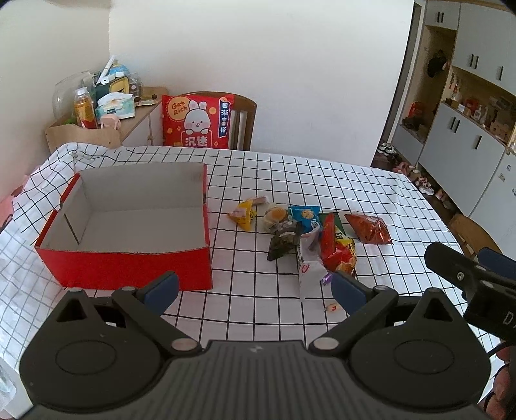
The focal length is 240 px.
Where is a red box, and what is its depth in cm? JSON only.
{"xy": [128, 226], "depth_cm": 43.4}
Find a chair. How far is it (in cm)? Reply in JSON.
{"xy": [246, 119], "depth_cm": 115.2}
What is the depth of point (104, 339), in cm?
5.3
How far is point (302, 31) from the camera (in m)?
0.92
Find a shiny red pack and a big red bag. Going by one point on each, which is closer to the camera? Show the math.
Shiny red pack: pixel (369, 227), depth ≈ 44.5 cm
Big red bag: pixel (337, 250), depth ≈ 36.4 cm
Depths: 36.4 < 44.5
Closer to the camera: big red bag
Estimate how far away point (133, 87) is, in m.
0.94
